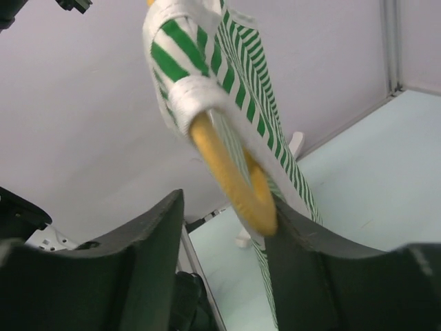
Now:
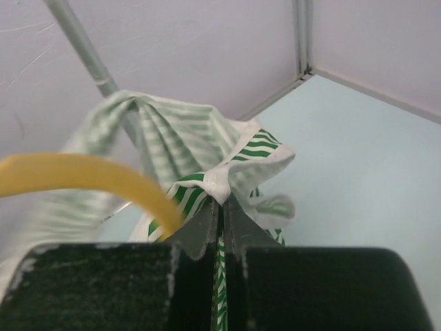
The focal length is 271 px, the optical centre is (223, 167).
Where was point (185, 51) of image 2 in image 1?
[290, 76]
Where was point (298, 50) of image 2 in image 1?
[388, 71]
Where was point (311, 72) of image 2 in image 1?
[401, 89]
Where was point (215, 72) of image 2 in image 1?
[313, 93]
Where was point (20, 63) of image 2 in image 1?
hidden
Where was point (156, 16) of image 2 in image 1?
[271, 51]
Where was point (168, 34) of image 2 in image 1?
[278, 64]
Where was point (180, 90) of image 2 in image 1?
[284, 108]
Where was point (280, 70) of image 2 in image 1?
[370, 89]
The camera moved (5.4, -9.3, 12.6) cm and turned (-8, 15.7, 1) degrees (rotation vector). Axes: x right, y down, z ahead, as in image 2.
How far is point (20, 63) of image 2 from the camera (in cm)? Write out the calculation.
Match in image 1: hidden, so can't triangulate
Depth by eye ≈ 39.2 cm
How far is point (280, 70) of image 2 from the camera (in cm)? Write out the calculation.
Match in image 1: (370, 89)
Lens distortion: small
Without the rotation = (370, 89) rotated by (8, -15.7, -1) degrees = (287, 54)
Shift in y = 54 - 70 = -16 px
Pixels from centre = 54 - 167 = -113 px
Depth = (focal length * move down - pixels from centre * move ahead) / shift = (271 * (-9.3) - (-113) * 12.6) / (-16) = (-2520.3 - (-1423.8)) / (-16) = -1096.5 / (-16) = 68.5 cm
